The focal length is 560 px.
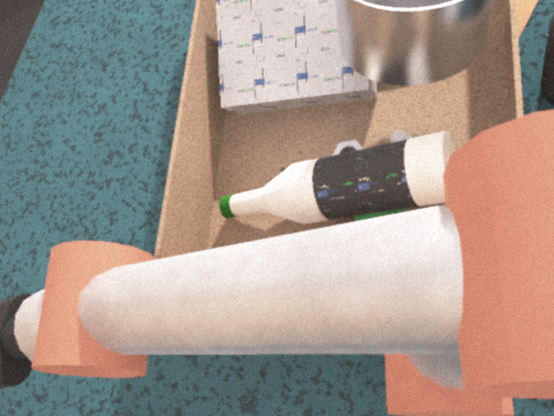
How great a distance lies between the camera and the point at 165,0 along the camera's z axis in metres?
0.98

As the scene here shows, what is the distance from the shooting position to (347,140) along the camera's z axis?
2.468 feet

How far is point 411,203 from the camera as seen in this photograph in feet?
2.01

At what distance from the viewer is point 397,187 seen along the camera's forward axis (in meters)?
0.60

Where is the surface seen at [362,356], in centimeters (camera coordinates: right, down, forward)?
(9.9, 17.3, 64.2)

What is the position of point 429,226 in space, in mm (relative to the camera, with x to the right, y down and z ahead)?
(68, 8, 248)

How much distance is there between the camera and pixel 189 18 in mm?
946

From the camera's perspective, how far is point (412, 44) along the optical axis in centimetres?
57.0

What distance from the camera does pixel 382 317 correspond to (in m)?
0.25

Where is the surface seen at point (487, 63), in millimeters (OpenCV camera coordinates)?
(270, -185, 726)

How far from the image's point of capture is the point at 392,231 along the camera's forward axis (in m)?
0.26

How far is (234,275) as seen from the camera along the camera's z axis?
0.32 m

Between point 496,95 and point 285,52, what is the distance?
0.897 feet
